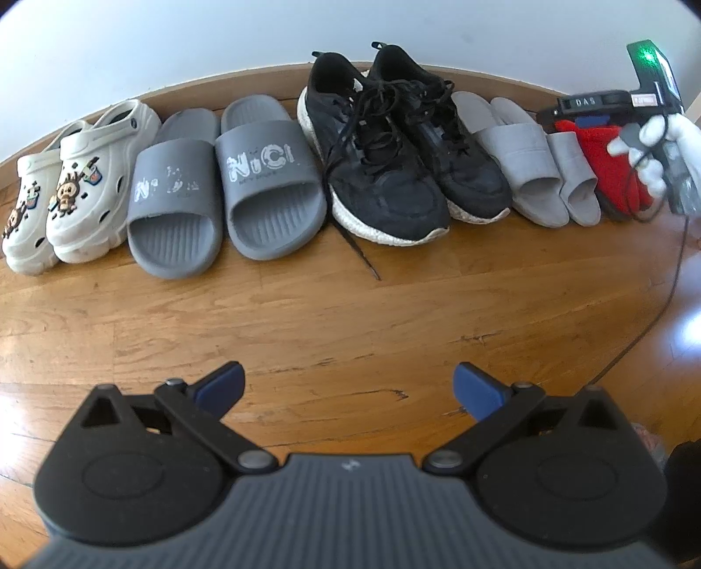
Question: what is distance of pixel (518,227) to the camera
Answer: Approximately 0.367 m.

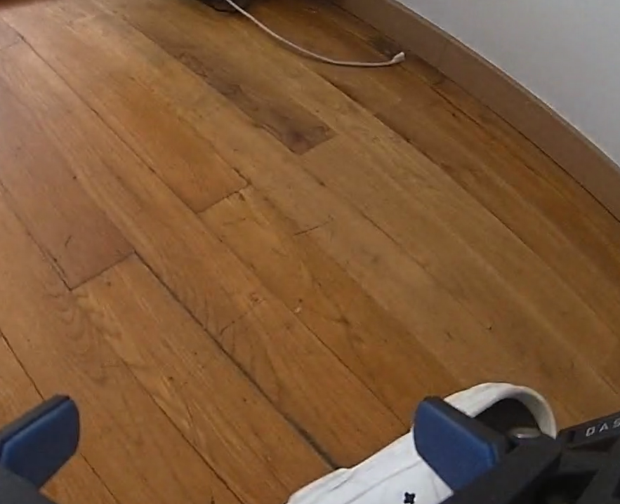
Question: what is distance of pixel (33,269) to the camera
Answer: Approximately 0.373 m.

